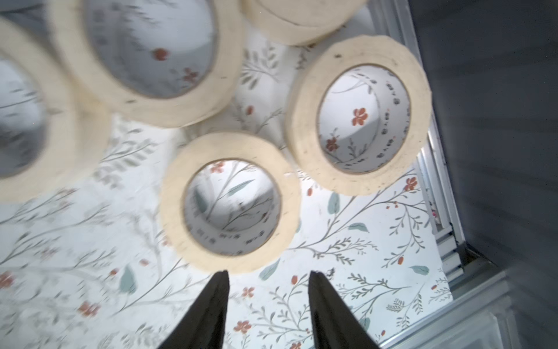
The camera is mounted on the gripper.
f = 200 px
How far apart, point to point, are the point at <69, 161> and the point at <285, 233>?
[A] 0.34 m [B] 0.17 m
[B]
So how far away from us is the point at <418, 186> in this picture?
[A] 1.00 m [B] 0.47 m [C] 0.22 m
[C]
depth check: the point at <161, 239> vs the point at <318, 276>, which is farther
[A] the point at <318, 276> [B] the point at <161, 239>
[B]
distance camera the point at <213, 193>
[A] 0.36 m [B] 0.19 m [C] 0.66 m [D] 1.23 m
[B]
